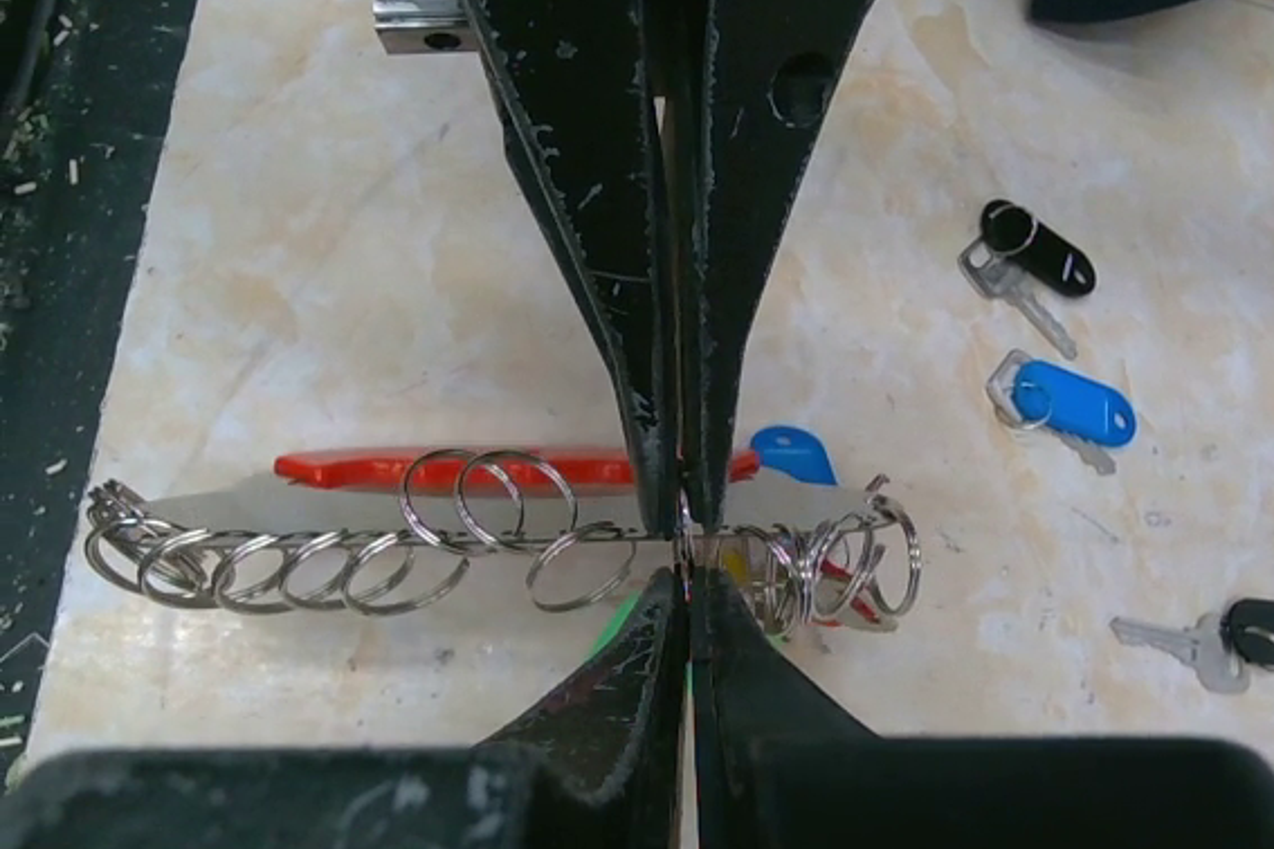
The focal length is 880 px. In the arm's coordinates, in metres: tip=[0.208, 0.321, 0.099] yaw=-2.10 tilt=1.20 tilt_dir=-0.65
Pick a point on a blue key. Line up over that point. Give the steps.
Blue key: at (1057, 398)
Going straight down, the gripper lands at: (594, 649)
Error right in the picture: about 0.147 m
Error up in the picture: about 0.086 m
Picture right, in the arm's axes = (cos(yaw), sin(yaw)) = (cos(-2.10), sin(-2.10)) = (-0.505, -0.863)
Picture up, in the arm's axes = (-sin(yaw), cos(yaw)) = (0.863, -0.505)
Move = error right * picture right + error up * picture up = 0.147 * (-0.505, -0.863) + 0.086 * (0.863, -0.505) = (0.000, -0.170) m
New position = tip + move = (0.208, 0.321) + (0.000, -0.170) = (0.208, 0.151) m
Distance to move = sqrt(0.000^2 + (-0.170)^2) = 0.170 m
Lined up before moving (within 0.02 m)? 0.170 >= 0.02, so no
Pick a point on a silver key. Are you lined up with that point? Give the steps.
Silver key: at (1001, 279)
Going straight down, the gripper lands at: (594, 649)
Error right in the picture: about 0.133 m
Error up in the picture: about 0.129 m
Picture right, in the arm's axes = (cos(yaw), sin(yaw)) = (cos(-2.10), sin(-2.10)) = (-0.505, -0.863)
Picture up, in the arm's axes = (-sin(yaw), cos(yaw)) = (0.863, -0.505)
Move = error right * picture right + error up * picture up = 0.133 * (-0.505, -0.863) + 0.129 * (0.863, -0.505) = (0.044, -0.180) m
New position = tip + move = (0.208, 0.321) + (0.044, -0.180) = (0.252, 0.141) m
Distance to move = sqrt(0.044^2 + (-0.180)^2) = 0.185 m
Lined up (within 0.02 m)? 0.185 >= 0.02, so no
